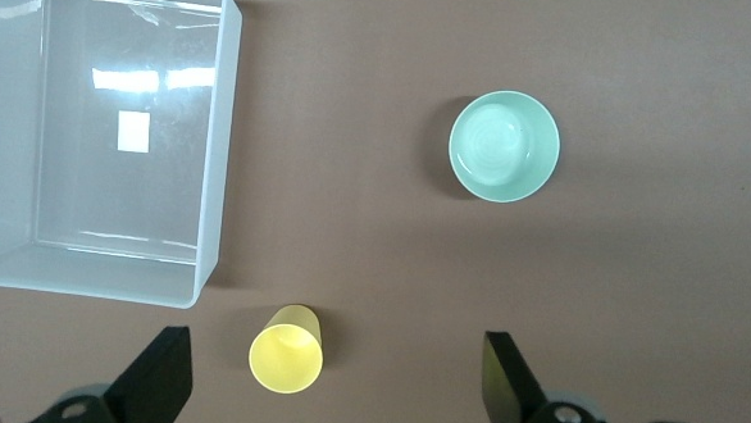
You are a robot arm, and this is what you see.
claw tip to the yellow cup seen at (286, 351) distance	444 millimetres
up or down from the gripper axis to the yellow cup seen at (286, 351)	down
